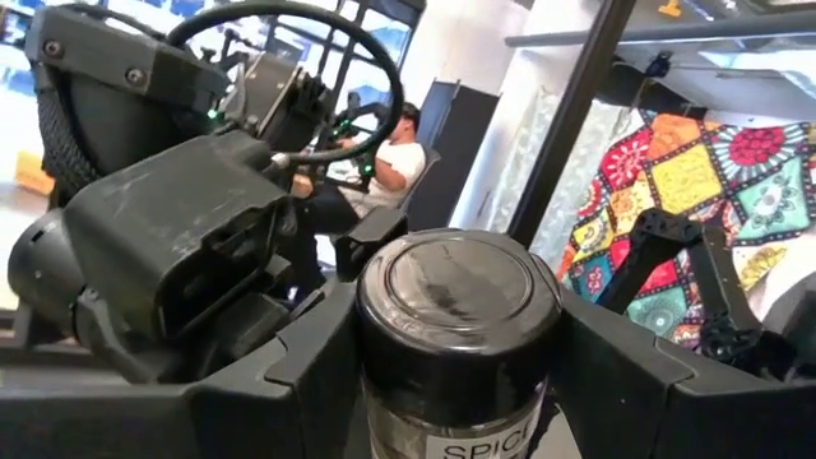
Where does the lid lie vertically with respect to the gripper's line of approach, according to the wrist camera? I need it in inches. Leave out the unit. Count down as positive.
-0.4
